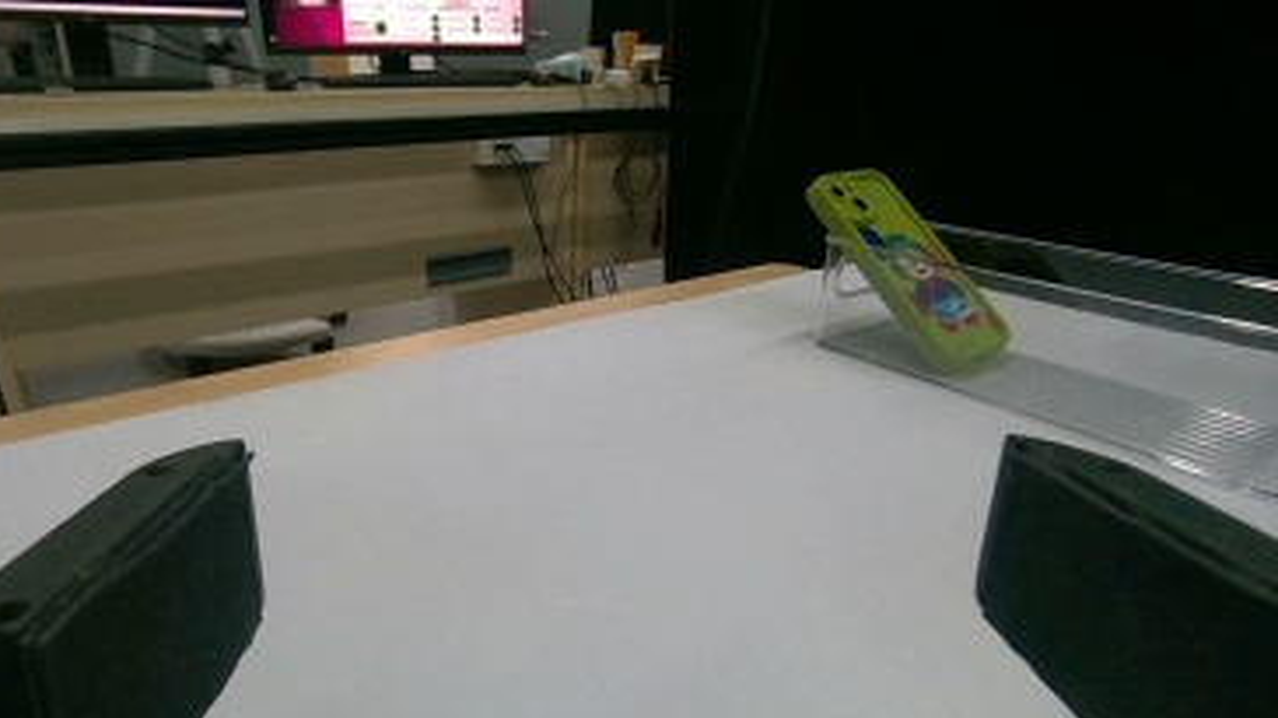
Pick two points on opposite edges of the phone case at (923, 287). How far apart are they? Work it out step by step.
Physical span: about 15.6 cm
Opposite edges: (833, 171), (979, 359)
Span in the image = sqrt((979 - 833)^2 + (359 - 171)^2) = 238 px
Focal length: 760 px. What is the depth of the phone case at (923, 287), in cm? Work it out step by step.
Depth = focal length * physical span / span in the image = 760 * 15.6 / 238 = 49.8 cm
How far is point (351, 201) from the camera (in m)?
1.490
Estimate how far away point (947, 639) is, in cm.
25.3
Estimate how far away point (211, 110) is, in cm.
127.2
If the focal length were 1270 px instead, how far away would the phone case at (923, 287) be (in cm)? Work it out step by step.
Depth = focal length * physical span / span in the image = 1270 * 15.6 / 238 = 83.2 cm
